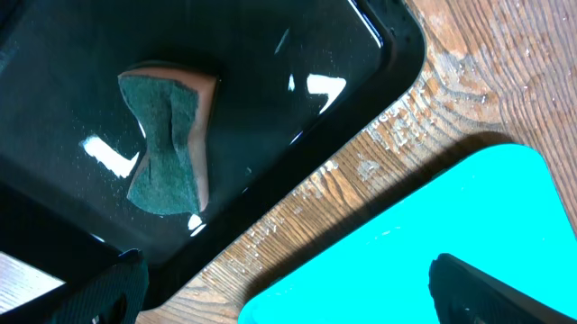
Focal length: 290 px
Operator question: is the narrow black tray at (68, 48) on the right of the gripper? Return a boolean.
False
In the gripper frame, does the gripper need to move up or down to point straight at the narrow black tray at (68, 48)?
It's up.
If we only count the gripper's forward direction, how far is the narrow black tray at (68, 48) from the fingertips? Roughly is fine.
12 cm along the approach axis.
